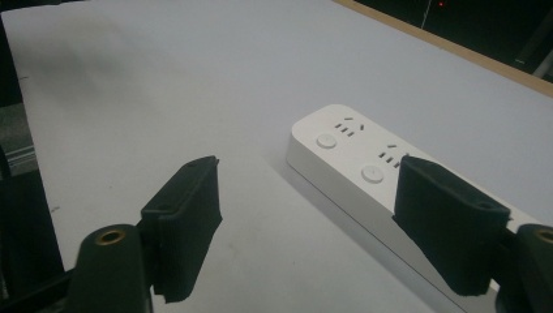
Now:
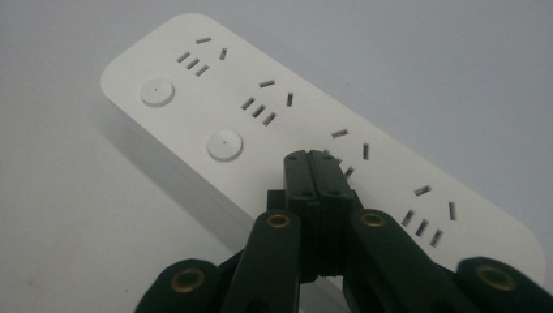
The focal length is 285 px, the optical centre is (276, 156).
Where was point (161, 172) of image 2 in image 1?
[311, 194]
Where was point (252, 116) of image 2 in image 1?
[386, 162]
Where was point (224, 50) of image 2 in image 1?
[362, 125]
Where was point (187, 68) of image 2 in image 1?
[341, 131]
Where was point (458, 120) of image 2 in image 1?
[518, 196]
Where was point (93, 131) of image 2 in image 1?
[265, 163]
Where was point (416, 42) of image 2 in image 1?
[477, 143]
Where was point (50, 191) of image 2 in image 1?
[239, 193]
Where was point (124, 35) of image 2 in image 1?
[280, 113]
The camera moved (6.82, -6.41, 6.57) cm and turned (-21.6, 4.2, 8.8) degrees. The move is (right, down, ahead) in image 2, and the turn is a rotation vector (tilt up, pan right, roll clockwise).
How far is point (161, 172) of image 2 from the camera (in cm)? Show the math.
Same point in image 1: (311, 194)
Lens distortion: small
Without the rotation = (311, 194) rotated by (21.6, -4.2, -8.8) degrees = (287, 81)
Shift in x = 287 - 161 = 126 px
Pixels from centre = 287 - 276 = 11 px
Depth = (focal length × move right - pixels from centre × move ahead) / shift = (285 × 6.82 - 11 × 6.57) / 126 = (1943.7 - 72.27) / 126 = 1871.43 / 126 = 14.9 cm
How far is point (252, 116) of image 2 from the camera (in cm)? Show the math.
Same point in image 1: (386, 162)
Lens distortion: small
Without the rotation = (386, 162) rotated by (21.6, -4.2, -8.8) degrees = (361, 35)
Shift in x = 361 - 252 = 109 px
Pixels from centre = 361 - 276 = 85 px
Depth = (focal length × move right - pixels from centre × move ahead) / shift = (285 × 6.82 - 85 × 6.57) / 109 = (1943.7 - 558.45) / 109 = 1385.25 / 109 = 12.7 cm
